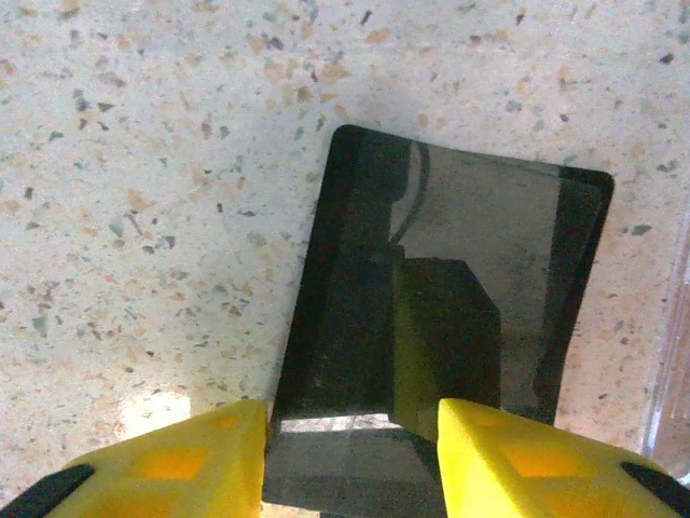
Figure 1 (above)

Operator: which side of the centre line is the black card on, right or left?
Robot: right
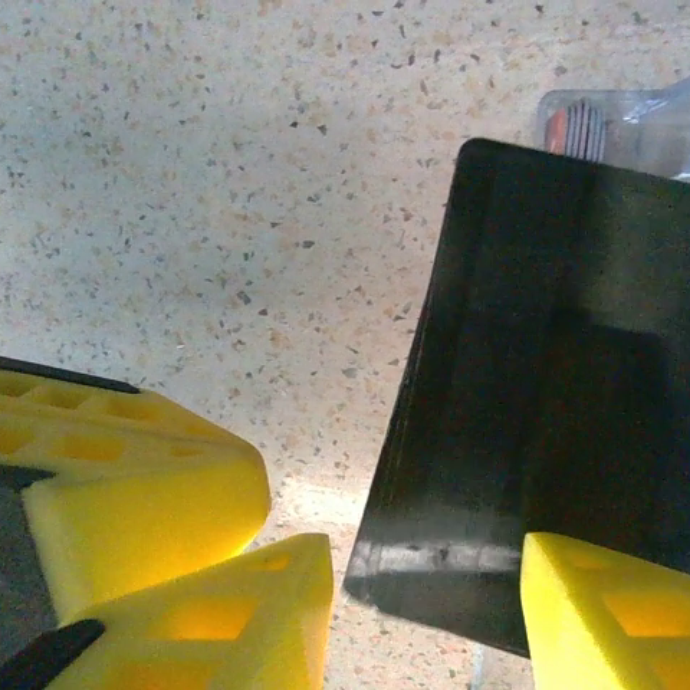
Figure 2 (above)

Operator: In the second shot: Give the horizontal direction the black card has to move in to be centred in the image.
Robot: left
